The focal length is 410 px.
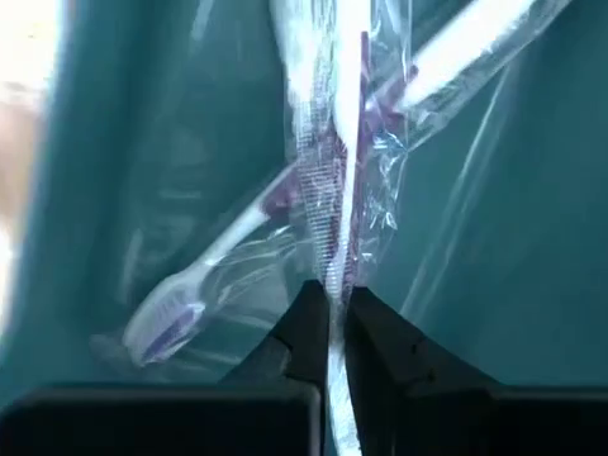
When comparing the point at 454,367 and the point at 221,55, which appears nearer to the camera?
the point at 454,367

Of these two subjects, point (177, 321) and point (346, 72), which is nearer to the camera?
point (346, 72)

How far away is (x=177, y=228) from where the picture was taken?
0.137 meters

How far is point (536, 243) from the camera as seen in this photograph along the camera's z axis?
0.433ft

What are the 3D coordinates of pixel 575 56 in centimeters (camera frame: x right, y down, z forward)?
(8.3, -5.2, 12.7)

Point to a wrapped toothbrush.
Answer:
(327, 165)

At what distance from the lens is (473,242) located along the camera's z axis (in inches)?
5.86

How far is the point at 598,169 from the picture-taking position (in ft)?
0.391

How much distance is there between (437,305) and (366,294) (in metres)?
0.070

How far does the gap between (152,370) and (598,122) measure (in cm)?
16.2

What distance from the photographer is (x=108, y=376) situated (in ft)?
0.460

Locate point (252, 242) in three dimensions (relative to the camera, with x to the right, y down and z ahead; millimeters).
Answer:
(-17, 5, 137)

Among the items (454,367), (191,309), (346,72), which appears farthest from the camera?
(191,309)

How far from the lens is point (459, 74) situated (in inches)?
5.26

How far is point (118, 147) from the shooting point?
131mm

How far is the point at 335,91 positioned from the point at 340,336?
0.226 ft

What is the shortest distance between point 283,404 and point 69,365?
13.6 cm

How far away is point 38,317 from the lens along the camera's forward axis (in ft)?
0.458
